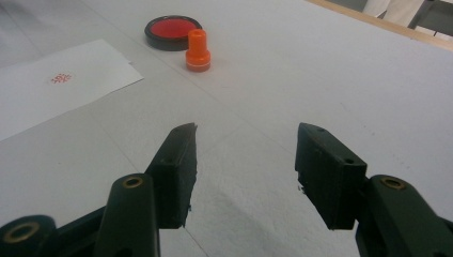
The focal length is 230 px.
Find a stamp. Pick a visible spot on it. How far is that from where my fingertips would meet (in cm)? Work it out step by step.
Where the fingertips would meet: pixel (244, 141), depth ≈ 11.2 cm
Stamp: pixel (197, 50), depth ≈ 22.9 cm
Ahead = object depth - fingertip depth = 22.9 - 11.2 = 11.7 cm
Right of the fingertips ≈ -3.7 cm
Down from the fingertips ≈ -8.3 cm
Straight-line distance = √(ahead² + right² + down²) = √(11.7² + (-3.7)² + (-8.3)²) = 14.8 cm
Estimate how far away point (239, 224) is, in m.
0.139
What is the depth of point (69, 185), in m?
0.150
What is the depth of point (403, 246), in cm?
4.8
